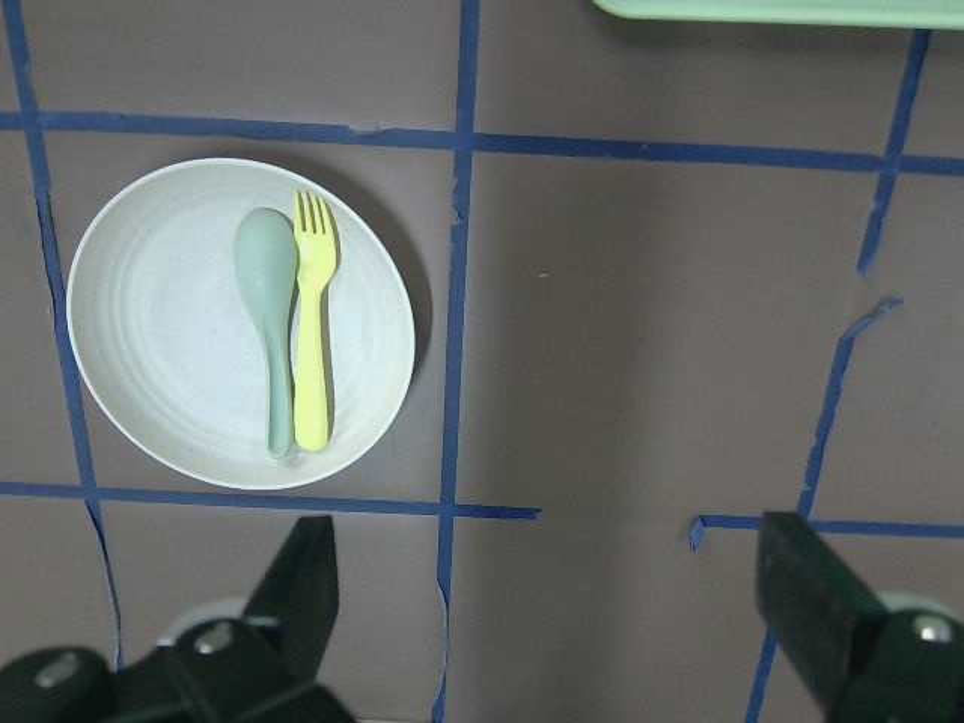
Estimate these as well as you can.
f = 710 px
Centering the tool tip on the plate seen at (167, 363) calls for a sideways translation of 9 inches left.
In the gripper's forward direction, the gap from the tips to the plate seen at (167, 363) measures 11 inches.
